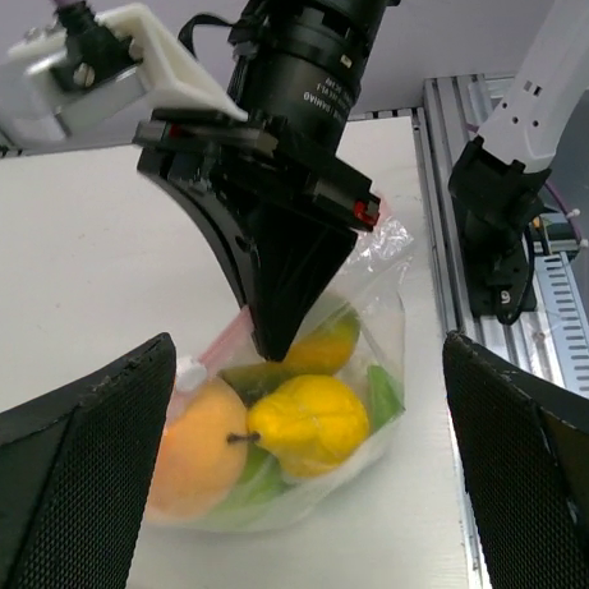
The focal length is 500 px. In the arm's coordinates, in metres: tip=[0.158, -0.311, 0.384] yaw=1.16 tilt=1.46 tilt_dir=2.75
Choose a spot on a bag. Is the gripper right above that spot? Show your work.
Bag: at (265, 436)
Spot straight below the gripper: (376, 525)
Error right in the image ~ -0.050 m
Error up in the image ~ 0.017 m
Image right, in the arm's axes = (cos(yaw), sin(yaw)) = (cos(1.16), sin(1.16)) = (0.399, 0.917)
Image up, in the arm's axes = (-sin(yaw), cos(yaw)) = (-0.917, 0.399)
Move = error right * image right + error up * image up = -0.050 * (0.399, 0.917) + 0.017 * (-0.917, 0.399) = (-0.036, -0.039) m
Goal = tip + move = (0.158, -0.311) + (-0.036, -0.039) = (0.122, -0.350) m
Length of the move = sqrt((-0.036)**2 + (-0.039)**2) = 0.053 m
Lined up (within 0.02 m)? 0.053 >= 0.02, so no
